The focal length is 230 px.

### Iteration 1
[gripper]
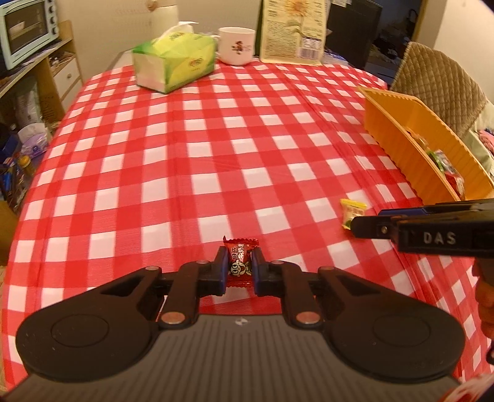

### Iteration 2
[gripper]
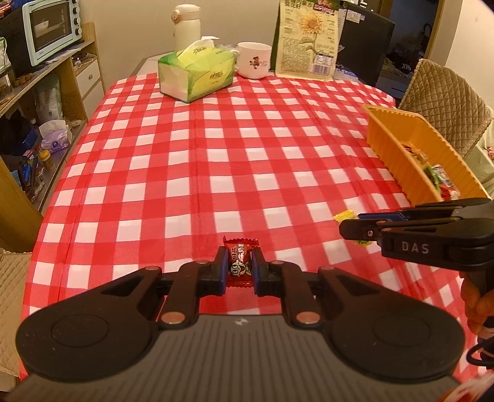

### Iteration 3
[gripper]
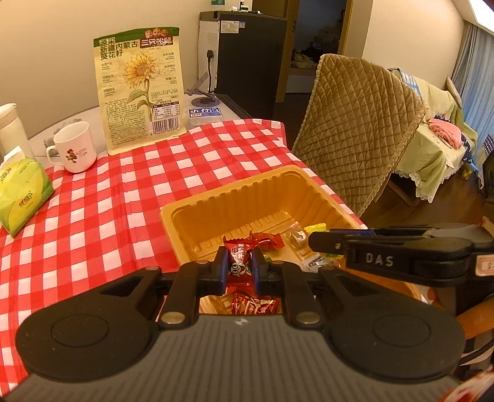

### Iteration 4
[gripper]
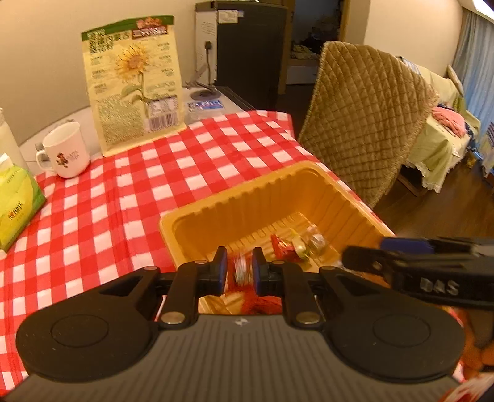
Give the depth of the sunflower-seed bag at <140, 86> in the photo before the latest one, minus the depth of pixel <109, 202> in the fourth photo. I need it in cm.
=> 9.9 cm.
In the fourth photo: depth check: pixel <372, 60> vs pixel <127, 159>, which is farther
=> Pixel <372, 60>.
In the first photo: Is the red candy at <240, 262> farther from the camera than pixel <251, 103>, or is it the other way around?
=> Pixel <251, 103>.
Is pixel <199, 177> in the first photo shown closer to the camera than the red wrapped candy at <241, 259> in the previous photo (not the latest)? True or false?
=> False.
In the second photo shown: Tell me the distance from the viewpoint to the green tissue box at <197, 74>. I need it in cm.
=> 38.4 cm.
